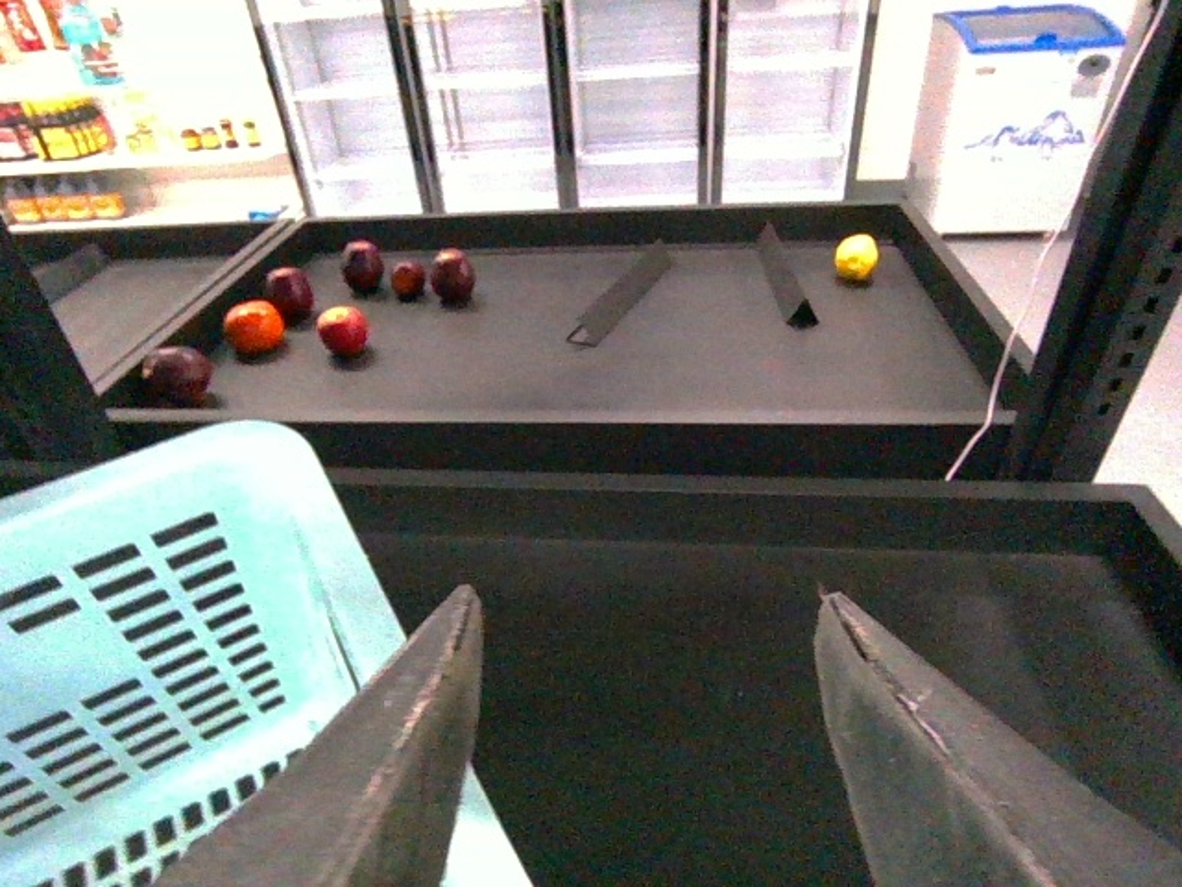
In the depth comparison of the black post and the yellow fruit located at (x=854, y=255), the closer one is the black post.
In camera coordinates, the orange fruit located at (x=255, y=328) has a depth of 111 cm.
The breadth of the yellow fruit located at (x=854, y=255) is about 7 cm.
